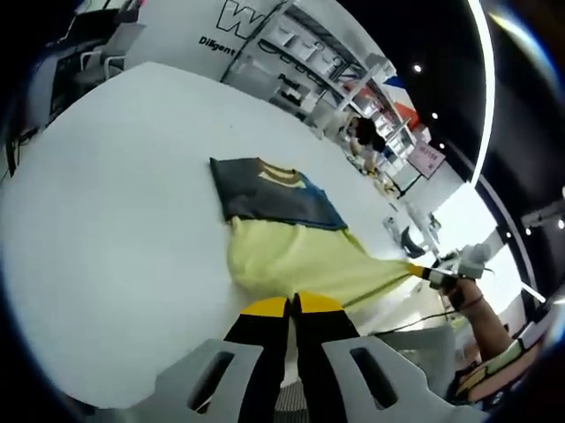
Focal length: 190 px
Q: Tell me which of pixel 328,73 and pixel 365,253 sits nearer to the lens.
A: pixel 365,253
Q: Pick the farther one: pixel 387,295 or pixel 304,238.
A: pixel 387,295
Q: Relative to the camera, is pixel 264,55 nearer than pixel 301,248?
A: nope
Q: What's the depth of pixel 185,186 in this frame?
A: 25.9 centimetres
